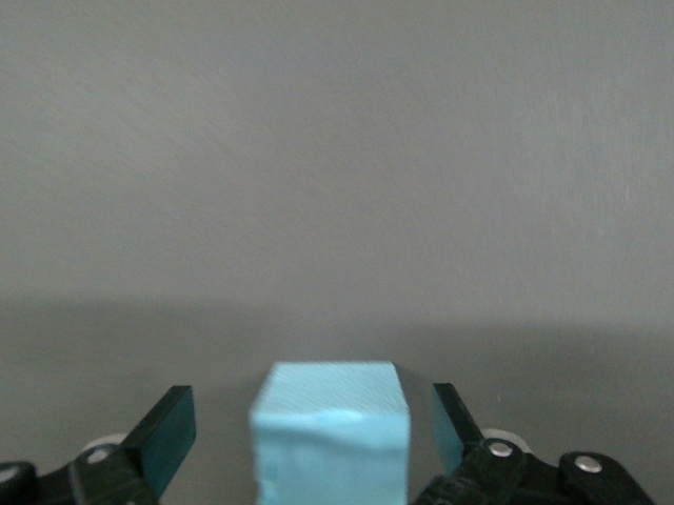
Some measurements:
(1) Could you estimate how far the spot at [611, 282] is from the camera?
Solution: about 187 mm
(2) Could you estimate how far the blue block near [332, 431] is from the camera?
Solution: about 146 mm
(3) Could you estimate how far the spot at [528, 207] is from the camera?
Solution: about 185 mm
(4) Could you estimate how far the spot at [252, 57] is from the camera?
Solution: about 183 mm
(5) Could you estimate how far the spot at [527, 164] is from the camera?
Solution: about 183 mm
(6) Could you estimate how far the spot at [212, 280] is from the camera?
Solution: about 191 mm
